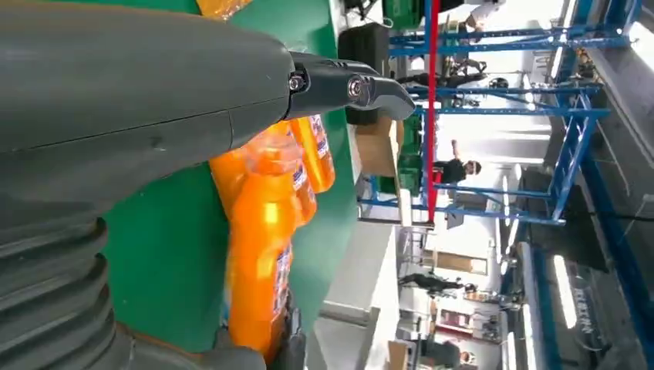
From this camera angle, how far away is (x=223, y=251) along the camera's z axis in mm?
488

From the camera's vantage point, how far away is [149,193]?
0.356m

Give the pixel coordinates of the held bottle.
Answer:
(257, 255)

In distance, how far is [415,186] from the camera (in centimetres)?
328.0
